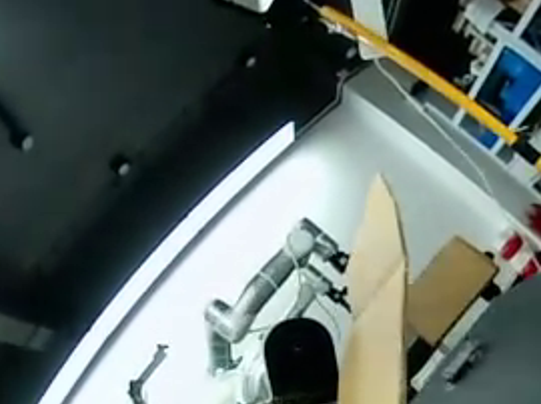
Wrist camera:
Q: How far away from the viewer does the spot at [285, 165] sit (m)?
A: 3.8 m
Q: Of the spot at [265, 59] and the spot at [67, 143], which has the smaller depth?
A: The spot at [67, 143]
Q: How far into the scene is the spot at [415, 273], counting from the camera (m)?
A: 3.3 m
